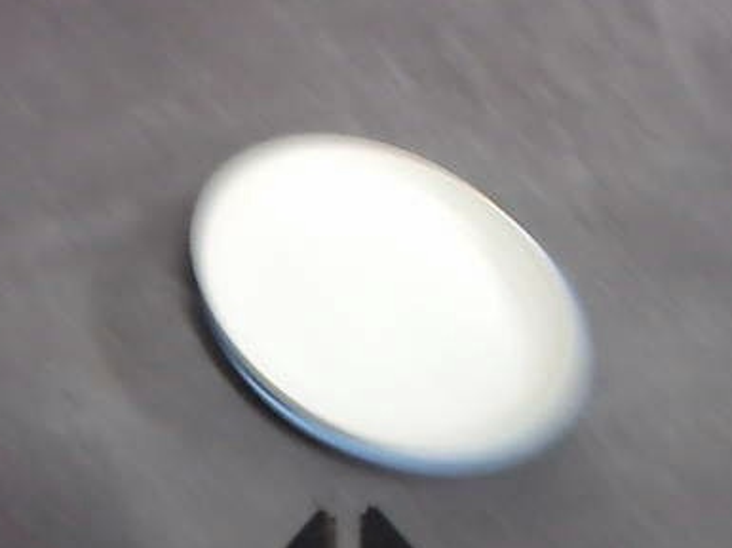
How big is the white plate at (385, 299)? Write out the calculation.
True span ≈ 23.3 cm
Opposite edges: (202, 192), (568, 425)
Apparent span = √((568 − 202)² + (425 − 192)²) = 434 px
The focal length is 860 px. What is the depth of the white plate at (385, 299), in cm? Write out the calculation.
Depth = focal length × true span / apparent span = 860 × 23.3 / 434 = 46.2 cm
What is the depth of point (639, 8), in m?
0.766
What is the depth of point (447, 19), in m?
0.687
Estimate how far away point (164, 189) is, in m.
0.499
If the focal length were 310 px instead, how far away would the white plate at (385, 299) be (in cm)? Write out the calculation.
Depth = focal length × true span / apparent span = 310 × 23.3 / 434 = 16.6 cm
